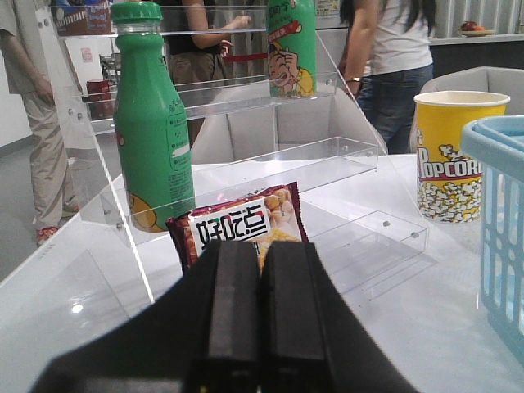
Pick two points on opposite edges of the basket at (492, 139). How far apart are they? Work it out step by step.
Real size ≈ 19.5 cm
Opposite edges: (492, 116), (492, 326)
Size in pixels = 326 - 116 = 210 px
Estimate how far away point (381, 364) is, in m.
0.068
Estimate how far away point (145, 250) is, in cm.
56.6
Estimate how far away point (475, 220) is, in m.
0.584
